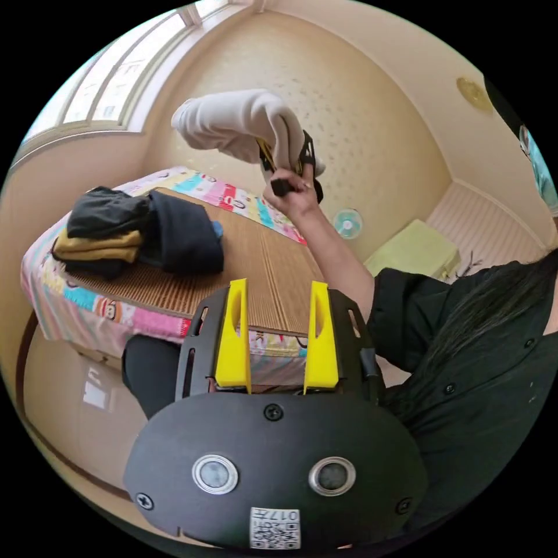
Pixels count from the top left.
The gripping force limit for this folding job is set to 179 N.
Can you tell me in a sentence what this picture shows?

A person in a dark shirt uses a hand-held gripper to hold up a piece of pale fabric in a bedroom, seen through a fisheye lens.

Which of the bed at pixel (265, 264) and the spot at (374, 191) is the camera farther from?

Ranking the bed at pixel (265, 264) and the spot at (374, 191) by depth, the farther comes out as the spot at (374, 191).

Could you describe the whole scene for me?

This is a fisheye view of a room with pale walls, where a bed has a colourful patterned cover and a brown mat on top. Folded dark and mustard-coloured fabric sits on the mat, and a person in black lifts a light-coloured cloth with a gripper. Another black gripper with yellow jaws fills the front of the view.

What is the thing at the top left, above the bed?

It is a window with light coming through it.

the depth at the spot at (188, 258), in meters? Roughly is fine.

The depth of the spot at (188, 258) is 0.36 meters.

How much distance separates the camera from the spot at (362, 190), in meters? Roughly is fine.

Measured from the camera, the spot at (362, 190) is 1.57 meters away.

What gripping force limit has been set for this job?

179 N

